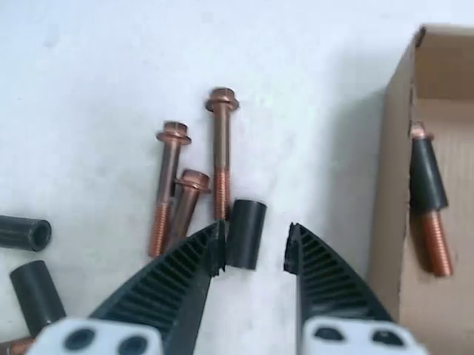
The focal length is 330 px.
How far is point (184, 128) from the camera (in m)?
0.19
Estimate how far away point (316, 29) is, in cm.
20.9
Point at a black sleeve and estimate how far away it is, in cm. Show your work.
Location: (246, 233)
Endpoints: (238, 267), (250, 199)
Span in pixels = √((250 − 238)² + (267 − 199)²) = 69 px
Physical span ≈ 3.5 cm
Depth = focal length × physical span ÷ span in pixels = 330 × 3.5 ÷ 69 = 16.7 cm
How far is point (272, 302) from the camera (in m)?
0.17
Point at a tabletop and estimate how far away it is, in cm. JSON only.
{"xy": [89, 74], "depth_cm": 21.8}
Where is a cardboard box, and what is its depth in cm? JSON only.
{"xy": [385, 192], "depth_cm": 16.5}
